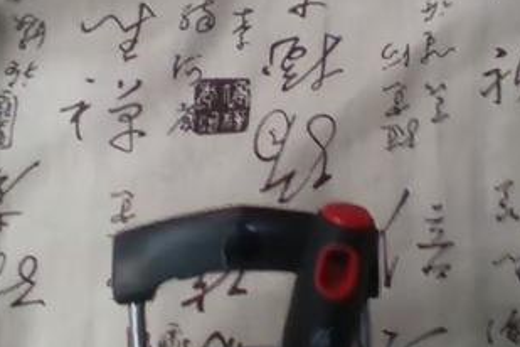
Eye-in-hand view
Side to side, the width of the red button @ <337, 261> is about 1.4 cm.
